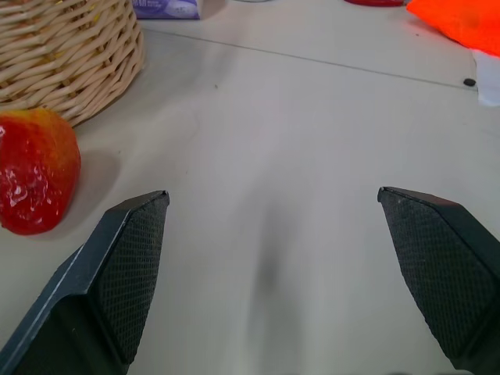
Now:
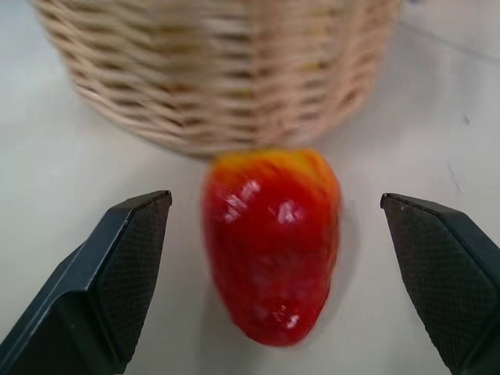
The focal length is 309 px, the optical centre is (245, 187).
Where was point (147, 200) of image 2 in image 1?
on the gripper
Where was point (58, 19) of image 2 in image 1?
out of view
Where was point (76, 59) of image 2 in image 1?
out of view
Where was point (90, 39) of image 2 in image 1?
out of view
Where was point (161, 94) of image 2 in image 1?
out of view
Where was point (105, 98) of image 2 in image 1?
out of view
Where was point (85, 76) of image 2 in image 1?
out of view
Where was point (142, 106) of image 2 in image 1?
out of view
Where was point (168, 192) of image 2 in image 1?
on the gripper
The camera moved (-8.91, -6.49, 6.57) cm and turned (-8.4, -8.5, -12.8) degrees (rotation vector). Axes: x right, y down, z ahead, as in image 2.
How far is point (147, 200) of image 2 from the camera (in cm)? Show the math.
In image 1: it moves with the camera, so can't triangulate
Estimated depth ≈ 8.4 cm
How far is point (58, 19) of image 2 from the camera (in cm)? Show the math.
In image 1: out of view, so can't triangulate
Estimated depth ≈ 11.9 cm
